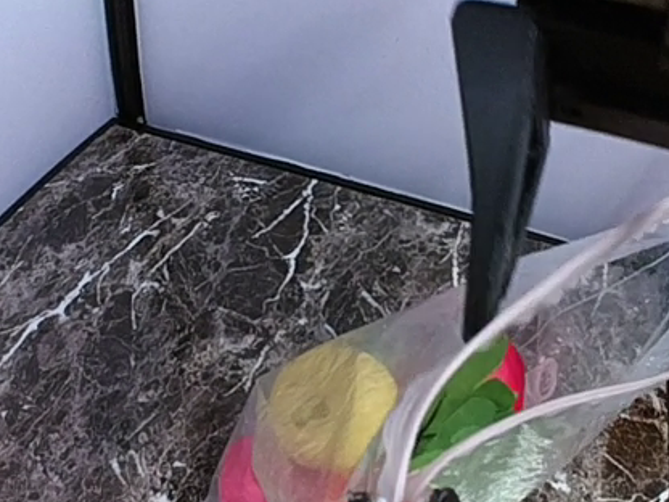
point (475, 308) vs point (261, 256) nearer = point (475, 308)
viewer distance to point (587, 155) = 57.0 centimetres
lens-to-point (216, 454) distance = 38.9 centimetres
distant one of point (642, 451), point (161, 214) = point (161, 214)
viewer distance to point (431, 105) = 60.4 centimetres
